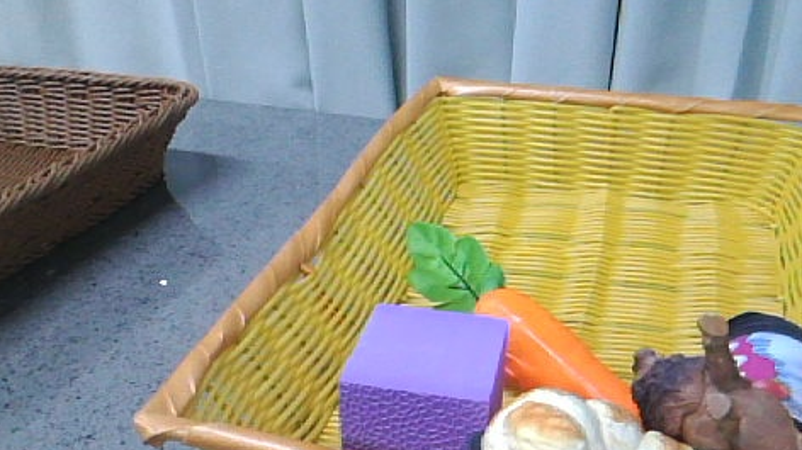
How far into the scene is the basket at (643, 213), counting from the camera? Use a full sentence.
In this image, the depth of the basket at (643, 213) is roughly 58.9 cm.
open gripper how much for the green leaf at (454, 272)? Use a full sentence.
The green leaf at (454, 272) has a width of 5.2 cm.
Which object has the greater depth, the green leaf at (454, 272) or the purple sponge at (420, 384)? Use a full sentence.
Between the green leaf at (454, 272) and the purple sponge at (420, 384), the more distant from the lens is the green leaf.
